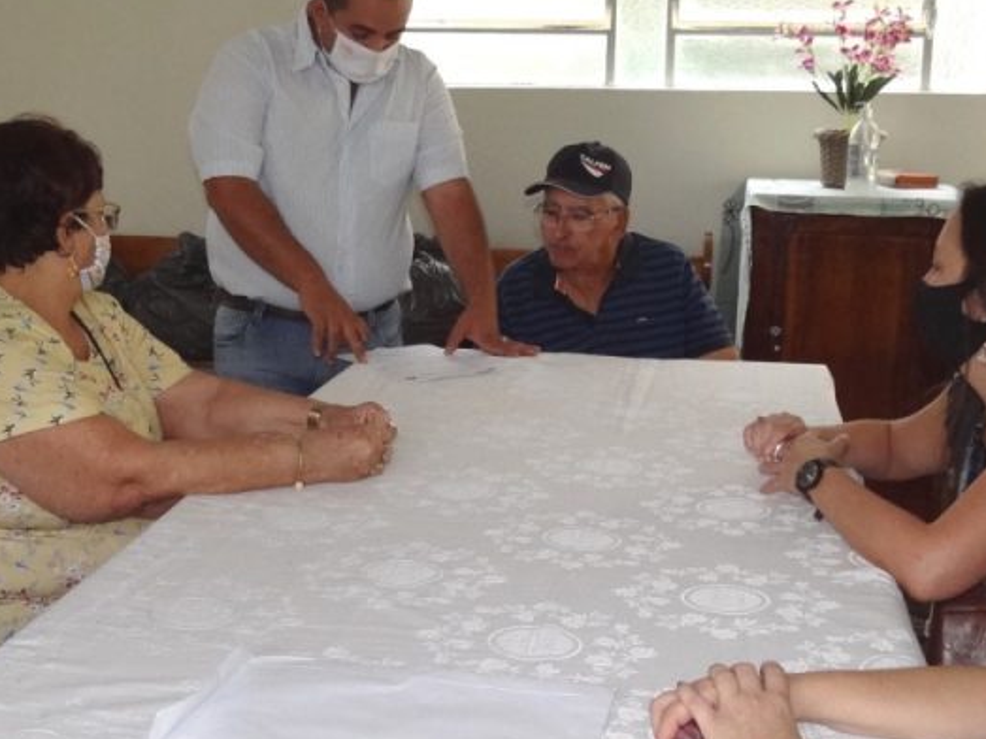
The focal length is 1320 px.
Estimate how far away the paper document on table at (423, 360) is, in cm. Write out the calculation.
Edge pixels: (366, 363), (495, 363)
Actual size ~ 24.0 cm
Size in pixels = 495 - 366 = 129 px
Distance from the camera = focal length * actual size / size in pixels = 1320 * 24.0 / 129 = 245.6 cm
